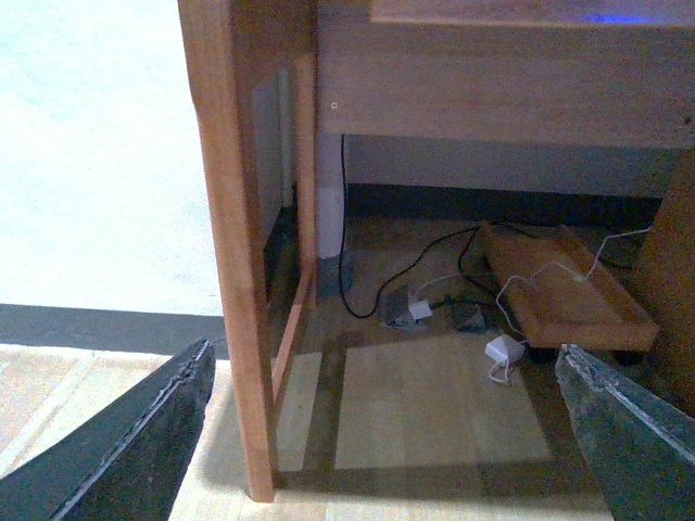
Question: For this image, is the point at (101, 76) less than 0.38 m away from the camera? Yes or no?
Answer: no

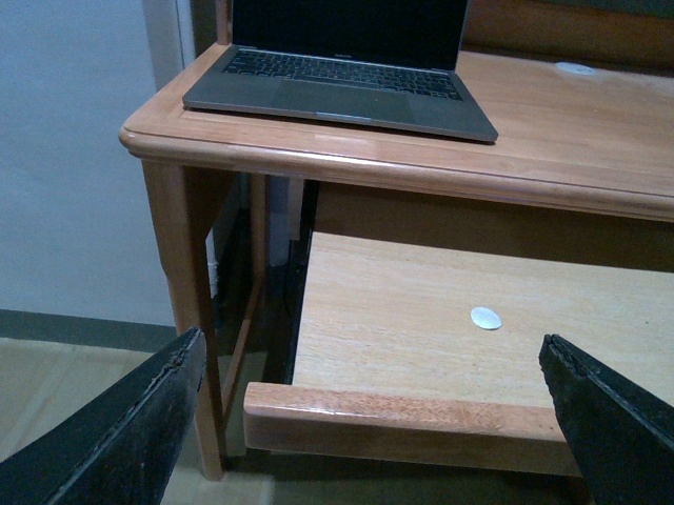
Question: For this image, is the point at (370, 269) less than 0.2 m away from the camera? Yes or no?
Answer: no

